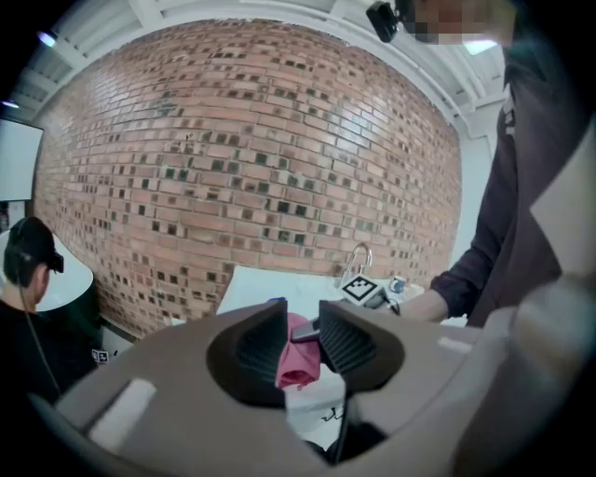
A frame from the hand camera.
1. Tell me the distance from the camera to the spot at (x=255, y=132).
~50.6 cm
2. Estimate how far the spot at (x=318, y=157) lies from the spot at (x=194, y=283) in the physical scene.
~82.3 cm
3. Need depth of the spot at (x=318, y=157) from the camera.
~58.3 cm
